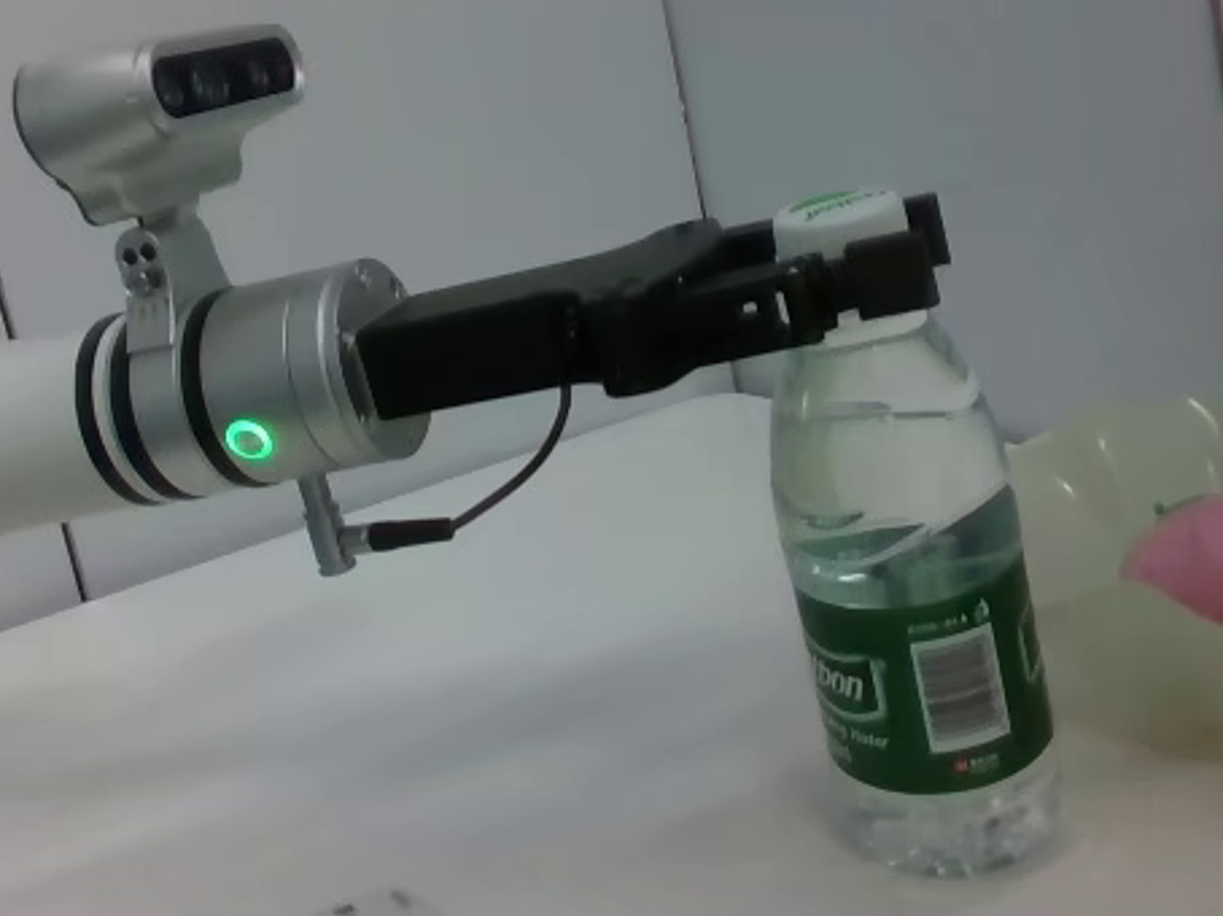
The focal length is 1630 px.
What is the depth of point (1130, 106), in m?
0.656
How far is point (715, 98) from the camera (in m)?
0.916
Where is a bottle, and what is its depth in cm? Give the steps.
Pixel: (895, 502)
Edges: (855, 314), (973, 873)
Size in the image = sqrt((973 - 855)^2 + (873 - 314)^2) = 571 px
True size: about 14.9 cm
Distance = focal length * true size / size in the image = 1630 * 14.9 / 571 = 42.5 cm
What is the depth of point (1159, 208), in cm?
65.7
